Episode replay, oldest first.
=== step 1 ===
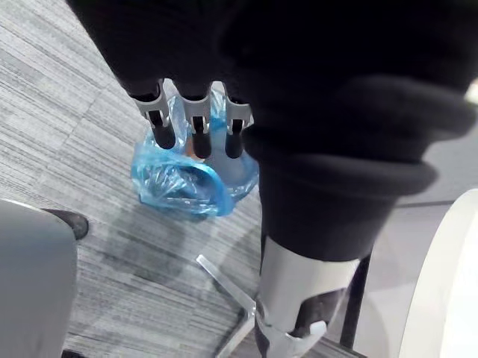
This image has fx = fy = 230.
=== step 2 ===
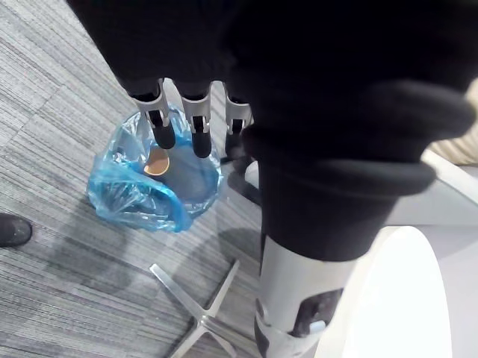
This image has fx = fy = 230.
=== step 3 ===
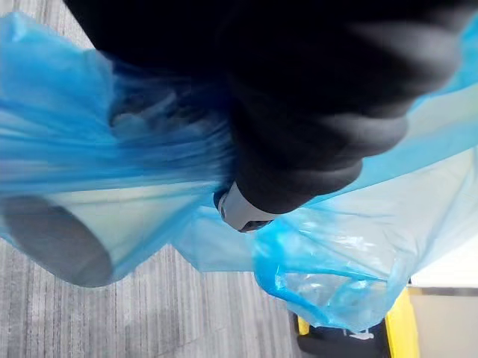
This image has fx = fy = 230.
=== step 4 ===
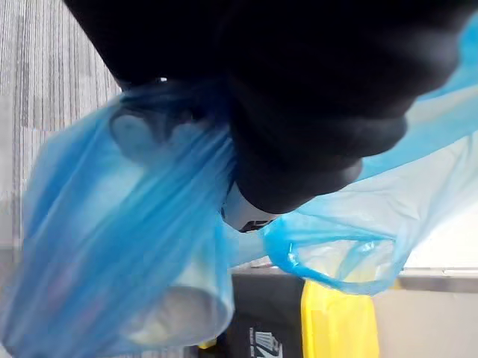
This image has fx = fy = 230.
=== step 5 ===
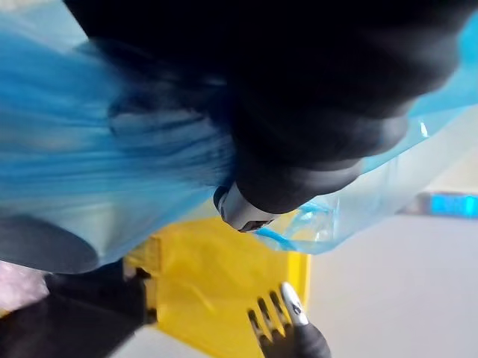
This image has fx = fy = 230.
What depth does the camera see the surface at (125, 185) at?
17.2 centimeters from the camera.

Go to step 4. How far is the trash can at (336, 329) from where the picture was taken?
The camera is 43.1 centimeters from the trash can at (336, 329).

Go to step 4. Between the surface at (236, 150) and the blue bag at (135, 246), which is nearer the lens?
Should be the surface at (236, 150).

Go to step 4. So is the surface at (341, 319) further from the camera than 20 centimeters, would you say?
Yep.

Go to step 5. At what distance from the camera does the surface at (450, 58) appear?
About 4.6 centimeters from the camera.

